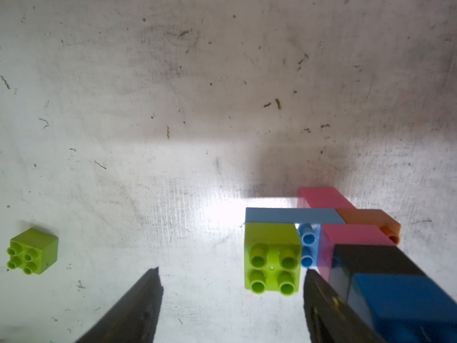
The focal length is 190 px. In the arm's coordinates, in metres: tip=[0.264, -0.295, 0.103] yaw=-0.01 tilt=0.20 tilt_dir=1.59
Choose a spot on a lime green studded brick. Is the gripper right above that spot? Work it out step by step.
Lime green studded brick: pixel (32, 250)
Going straight down, the gripper lands at: (232, 201)
Error right in the picture ≈ -0.202 m
Error up in the picture ≈ -0.047 m
Picture right, in the arm's axes = (cos(yaw), sin(yaw)) = (cos(-0.01), sin(-0.01)) = (1.000, -0.010)
Picture up, in the arm's axes = (-sin(yaw), cos(yaw)) = (0.010, 1.000)
Move = error right · picture right + error up · picture up = -0.202 · (1.000, -0.010) + (-0.047) · (0.010, 1.000) = (-0.202, -0.045) m
Target = tip + move = (0.264, -0.295) + (-0.202, -0.045) = (0.062, -0.340) m
Distance to move = √((-0.202)² + (-0.045)²) = 0.207 m
Lined up (within 0.02 m)? 0.207 ≥ 0.02, so no
